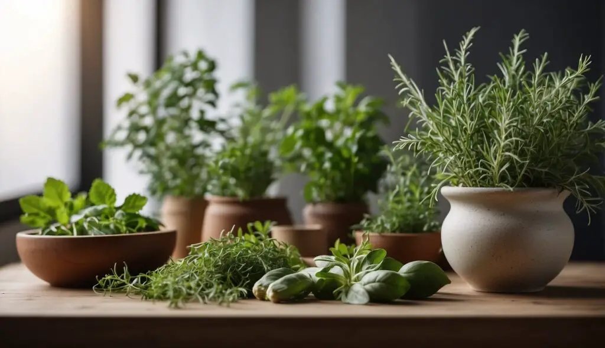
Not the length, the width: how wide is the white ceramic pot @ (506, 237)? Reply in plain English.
I'd say 5.3 inches.

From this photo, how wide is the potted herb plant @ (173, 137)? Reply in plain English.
6.9 inches, roughly.

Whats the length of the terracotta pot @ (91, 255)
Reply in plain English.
About 6.6 inches.

